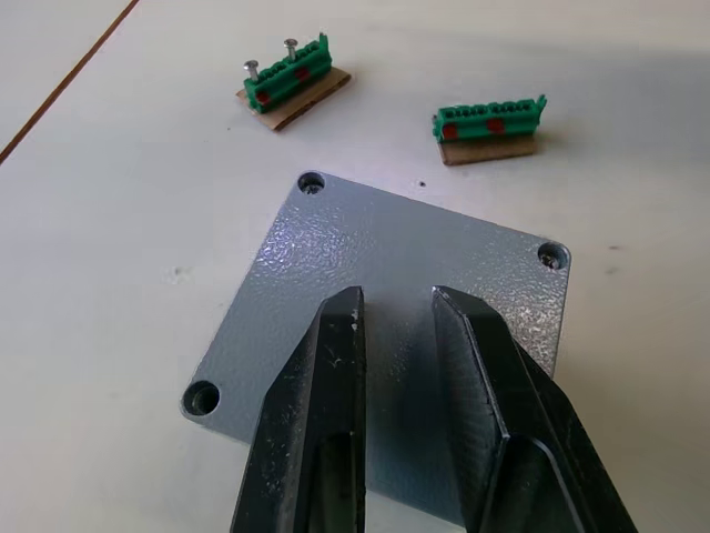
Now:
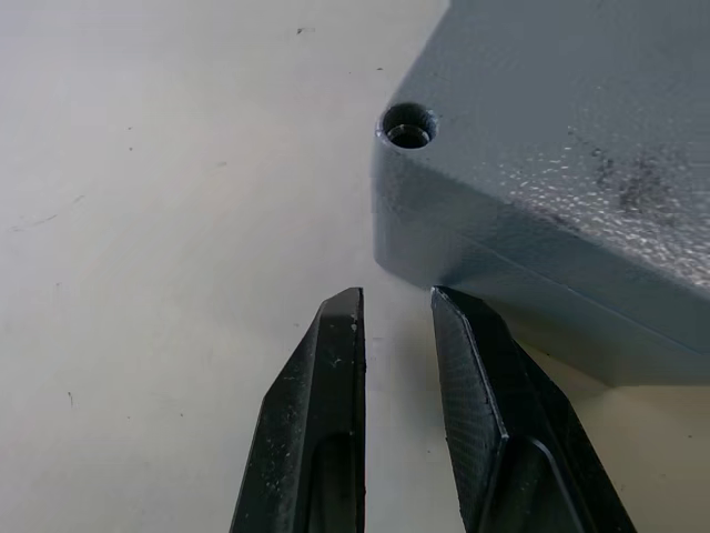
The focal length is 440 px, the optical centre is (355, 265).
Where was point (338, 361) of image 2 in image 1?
on the gripper
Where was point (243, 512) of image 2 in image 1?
on the gripper
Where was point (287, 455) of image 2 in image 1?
on the gripper
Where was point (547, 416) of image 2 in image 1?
on the gripper
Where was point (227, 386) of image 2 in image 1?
out of view
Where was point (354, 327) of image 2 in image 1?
on the gripper
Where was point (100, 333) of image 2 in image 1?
out of view
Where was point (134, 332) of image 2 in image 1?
out of view
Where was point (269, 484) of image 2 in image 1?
on the gripper
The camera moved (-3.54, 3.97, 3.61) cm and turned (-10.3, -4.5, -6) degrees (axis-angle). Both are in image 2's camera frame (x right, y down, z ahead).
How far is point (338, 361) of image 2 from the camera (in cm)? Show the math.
Same point in image 1: it moves with the camera, so can't triangulate
Depth ≈ 6.9 cm
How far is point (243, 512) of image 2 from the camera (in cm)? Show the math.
Same point in image 1: it moves with the camera, so can't triangulate
Depth ≈ 5.3 cm
